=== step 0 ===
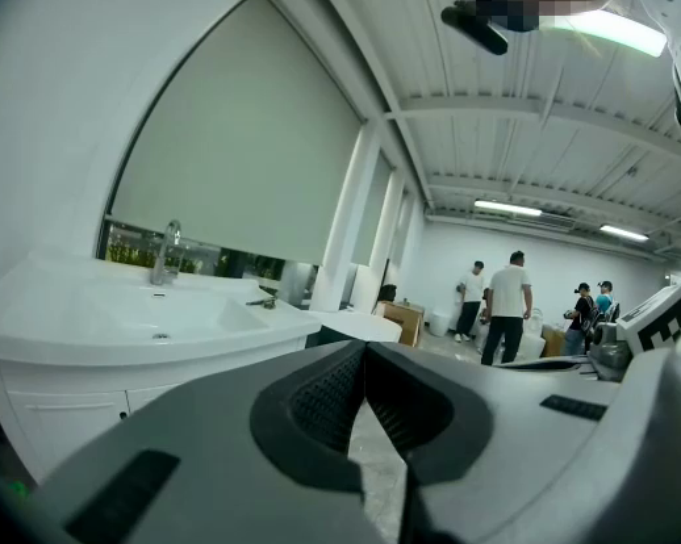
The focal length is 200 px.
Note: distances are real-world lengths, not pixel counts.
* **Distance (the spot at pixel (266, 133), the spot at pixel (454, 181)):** 10.2 feet
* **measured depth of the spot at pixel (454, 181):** 9.3 feet
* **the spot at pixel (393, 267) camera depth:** 11.0 feet
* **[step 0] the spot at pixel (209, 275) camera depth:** 4.3 feet
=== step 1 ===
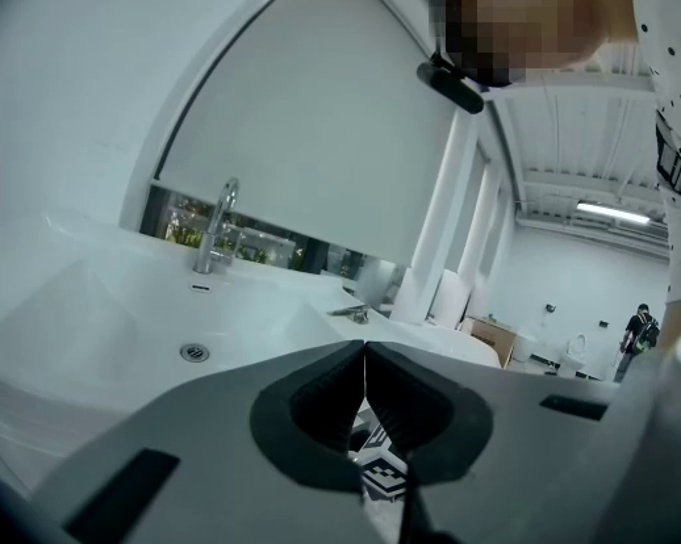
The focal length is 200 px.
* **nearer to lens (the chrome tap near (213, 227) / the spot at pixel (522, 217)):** the chrome tap near (213, 227)
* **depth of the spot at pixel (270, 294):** 1.9 feet
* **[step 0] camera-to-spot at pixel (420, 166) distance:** 8.3 feet
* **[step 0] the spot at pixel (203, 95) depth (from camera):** 2.1 feet
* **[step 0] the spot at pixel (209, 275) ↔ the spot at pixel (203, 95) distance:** 3.6 feet
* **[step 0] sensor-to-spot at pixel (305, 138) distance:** 4.1 feet
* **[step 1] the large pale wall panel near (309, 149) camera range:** 2.5 feet
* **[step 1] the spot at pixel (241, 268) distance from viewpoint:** 2.0 feet
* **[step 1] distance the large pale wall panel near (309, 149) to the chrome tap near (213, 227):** 1.8 feet
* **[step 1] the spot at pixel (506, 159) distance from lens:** 5.9 feet
